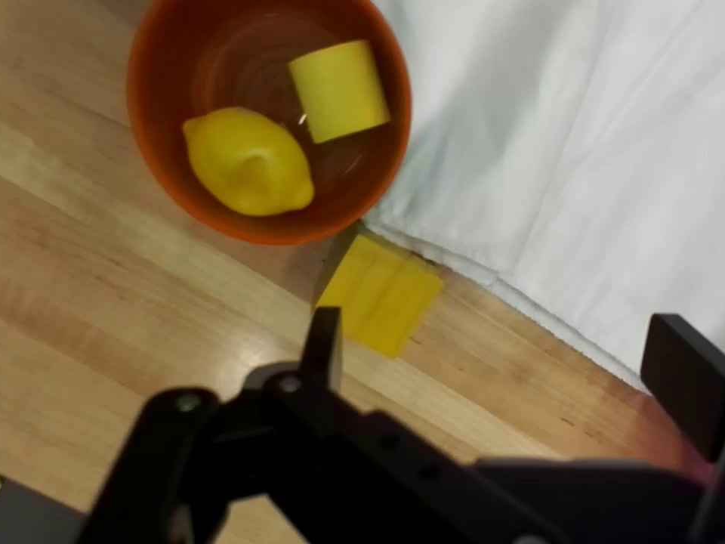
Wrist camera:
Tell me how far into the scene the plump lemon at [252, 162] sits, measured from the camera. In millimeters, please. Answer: 236
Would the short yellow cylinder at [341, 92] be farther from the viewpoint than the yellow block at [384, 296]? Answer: Nope
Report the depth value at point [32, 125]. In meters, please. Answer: 0.299
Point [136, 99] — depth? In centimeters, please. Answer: 23.1
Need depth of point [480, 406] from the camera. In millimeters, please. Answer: 347
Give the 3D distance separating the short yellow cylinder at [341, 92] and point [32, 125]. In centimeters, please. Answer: 17.6
